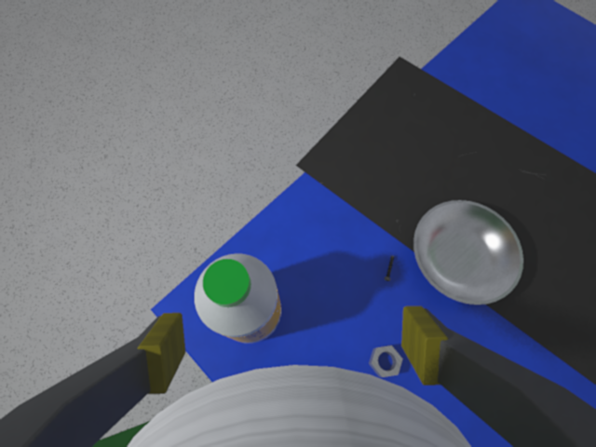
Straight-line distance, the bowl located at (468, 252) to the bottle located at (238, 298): 10.5 in.
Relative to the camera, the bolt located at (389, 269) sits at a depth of 14.9 in.
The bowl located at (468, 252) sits 15.2 in from the camera.
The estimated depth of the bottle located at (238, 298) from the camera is 9.2 in.
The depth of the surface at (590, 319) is 14.4 in.
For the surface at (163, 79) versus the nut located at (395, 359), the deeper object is the surface at (163, 79).
